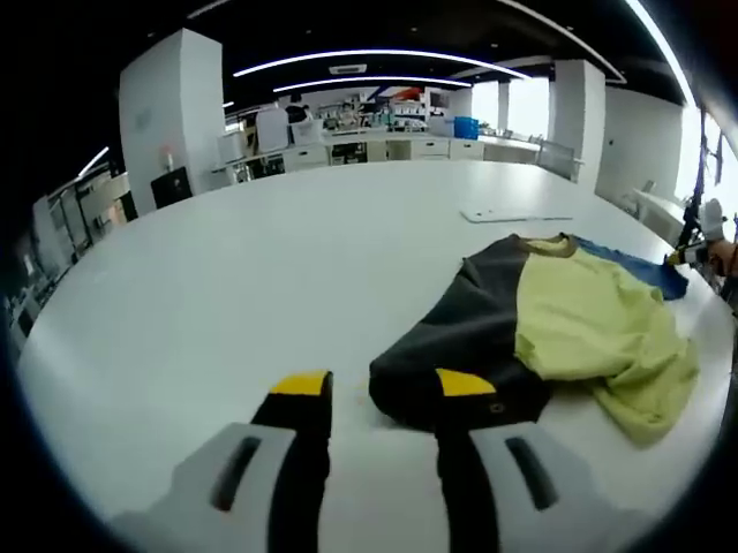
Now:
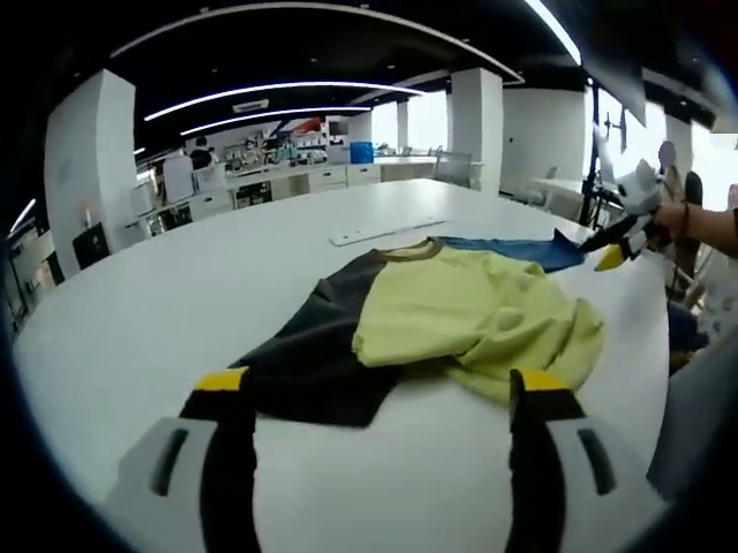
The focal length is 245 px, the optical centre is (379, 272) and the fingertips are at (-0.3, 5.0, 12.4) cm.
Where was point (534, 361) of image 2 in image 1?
[655, 394]
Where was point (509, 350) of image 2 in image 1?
[643, 379]
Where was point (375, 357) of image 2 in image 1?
[549, 368]
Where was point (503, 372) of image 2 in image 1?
[634, 401]
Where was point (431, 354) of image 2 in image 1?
[597, 372]
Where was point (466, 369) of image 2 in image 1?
[610, 391]
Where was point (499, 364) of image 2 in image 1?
[632, 391]
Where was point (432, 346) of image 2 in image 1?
[597, 363]
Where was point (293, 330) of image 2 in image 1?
[445, 316]
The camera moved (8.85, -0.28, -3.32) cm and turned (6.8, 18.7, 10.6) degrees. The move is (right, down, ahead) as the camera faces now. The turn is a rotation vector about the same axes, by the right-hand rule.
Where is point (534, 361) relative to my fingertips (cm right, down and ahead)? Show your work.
Match in image 1: (655, 394)
Lens distortion: too large to triangulate
Depth ≈ 18.2 cm
Right of the camera ≈ 14.4 cm
Down from the camera ≈ 8.2 cm
From the fingertips = (right, down, depth) - fingertips = (14.4, 8.2, 18.2) - (-0.3, 5.0, 12.4) = (14.7, 3.2, 5.8) cm
Would the fingertips close on that exact spot? no
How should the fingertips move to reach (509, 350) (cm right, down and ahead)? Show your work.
Match in image 1: (643, 379)
Lens distortion: too large to triangulate
Depth ≈ 18.8 cm
Right of the camera ≈ 11.6 cm
Down from the camera ≈ 7.0 cm
From the fingertips = (right, down, depth) - fingertips = (11.6, 7.0, 18.8) - (-0.3, 5.0, 12.4) = (11.9, 2.0, 6.4) cm
Would the fingertips close on that exact spot? no
